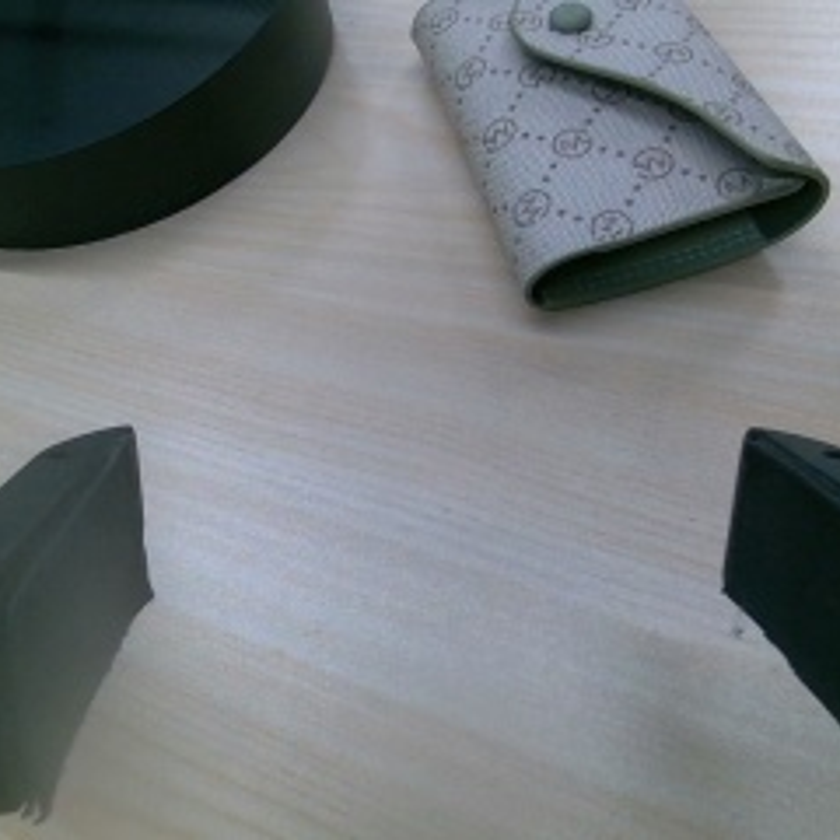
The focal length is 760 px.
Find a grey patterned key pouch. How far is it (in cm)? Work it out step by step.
Position in the image: (649, 176)
Endpoints: (476, 176), (734, 66)
Apparent span = sqrt((734 - 476)^2 + (176 - 66)^2) = 280 px
Actual span ≈ 6.0 cm
Depth = focal length * actual span / apparent span = 760 * 6.0 / 280 = 16.3 cm
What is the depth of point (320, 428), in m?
0.168
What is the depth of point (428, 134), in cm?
20.9
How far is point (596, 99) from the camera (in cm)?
17.2
